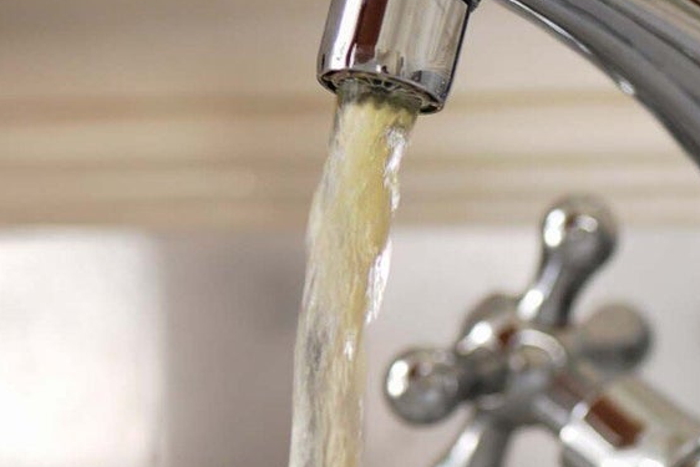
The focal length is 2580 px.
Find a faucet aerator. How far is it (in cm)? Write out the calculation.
Position in the image: (394, 35)
Opposite edges: (329, 16), (457, 54)
Apparent size = √((457 − 329)² + (54 − 16)²) = 134 px
Real size ≈ 2.3 cm
Distance from the camera = focal length × real size / apparent size = 2580 × 2.3 / 134 = 44.3 cm
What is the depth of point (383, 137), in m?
0.46
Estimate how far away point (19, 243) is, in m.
0.64
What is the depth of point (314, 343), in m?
0.48
